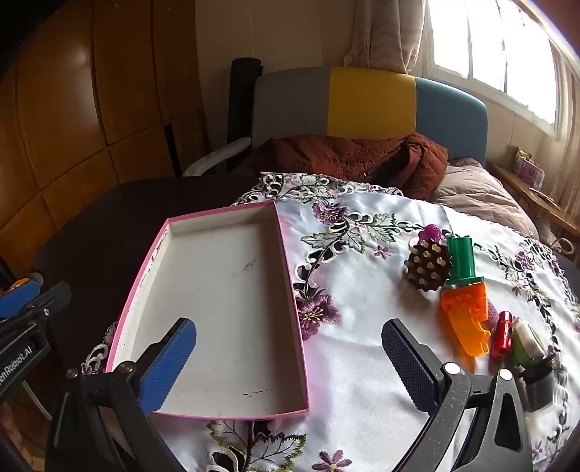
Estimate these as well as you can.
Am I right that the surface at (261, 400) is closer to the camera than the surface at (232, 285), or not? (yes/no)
yes

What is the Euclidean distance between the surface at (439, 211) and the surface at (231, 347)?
about 44.7 cm

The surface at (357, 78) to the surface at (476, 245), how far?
about 83.2 cm

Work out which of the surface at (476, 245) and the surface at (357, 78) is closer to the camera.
the surface at (476, 245)

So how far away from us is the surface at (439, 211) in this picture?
about 37.8 cm

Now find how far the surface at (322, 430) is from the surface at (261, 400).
about 5.6 cm

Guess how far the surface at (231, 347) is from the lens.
about 19.5 cm

